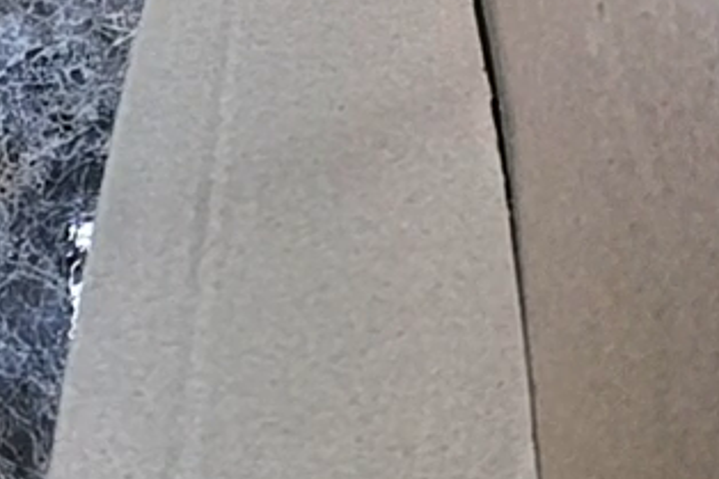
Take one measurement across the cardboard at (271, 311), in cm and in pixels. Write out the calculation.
Physical size ≈ 4.7 cm
Edge pixels: (83, 311), (518, 311)
Size in the image = 518 - 83 = 435 px
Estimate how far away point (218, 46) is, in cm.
10.3
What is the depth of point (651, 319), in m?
0.063
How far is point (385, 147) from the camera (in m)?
0.094
